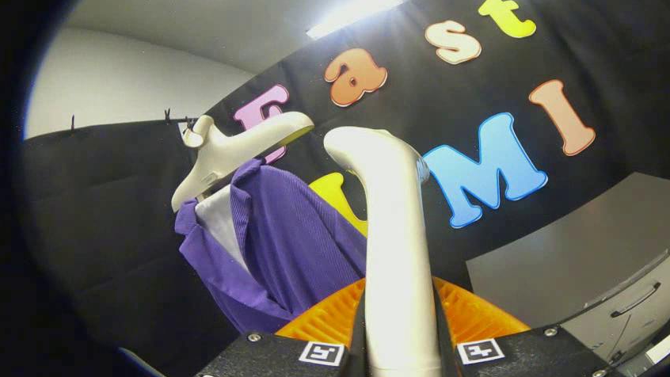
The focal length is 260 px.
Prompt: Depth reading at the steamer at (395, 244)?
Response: 4.7 in

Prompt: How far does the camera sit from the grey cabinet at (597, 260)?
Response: 9.7 in

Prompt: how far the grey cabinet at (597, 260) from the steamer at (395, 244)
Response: 16.7 in

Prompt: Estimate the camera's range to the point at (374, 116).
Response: 34.8 in

